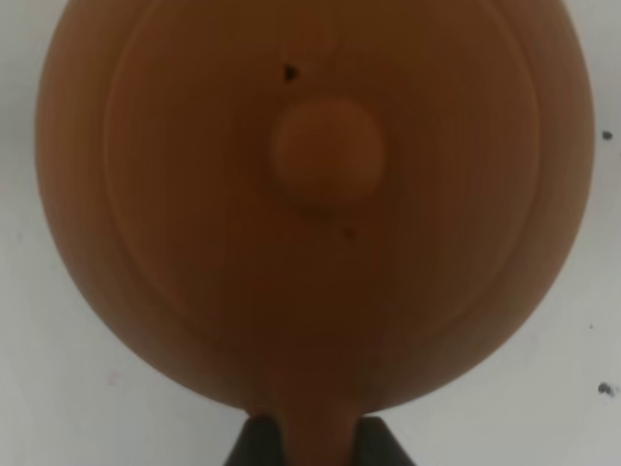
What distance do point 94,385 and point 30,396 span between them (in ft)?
0.073

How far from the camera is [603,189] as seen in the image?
0.612 ft

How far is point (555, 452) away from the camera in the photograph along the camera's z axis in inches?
8.15

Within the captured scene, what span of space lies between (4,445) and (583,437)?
16.8cm

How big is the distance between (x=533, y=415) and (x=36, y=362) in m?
0.141

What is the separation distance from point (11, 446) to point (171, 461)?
0.050 meters

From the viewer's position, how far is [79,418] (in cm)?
20.9

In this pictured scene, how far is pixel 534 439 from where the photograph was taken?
0.677ft

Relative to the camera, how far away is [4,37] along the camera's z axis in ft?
0.615

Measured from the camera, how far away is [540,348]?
199mm

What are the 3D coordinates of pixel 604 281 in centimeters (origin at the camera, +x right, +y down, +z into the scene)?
(7.7, 1.3, 19.3)

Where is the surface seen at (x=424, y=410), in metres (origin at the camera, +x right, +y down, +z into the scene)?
(0.032, 0.050, 0.204)

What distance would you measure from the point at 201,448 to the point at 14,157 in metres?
0.096

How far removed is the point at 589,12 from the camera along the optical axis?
177 millimetres

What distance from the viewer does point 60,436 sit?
21.2 centimetres

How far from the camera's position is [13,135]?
19.1 centimetres

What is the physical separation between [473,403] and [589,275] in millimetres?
47

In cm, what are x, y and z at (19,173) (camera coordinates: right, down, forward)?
(-7.7, -1.6, 19.3)
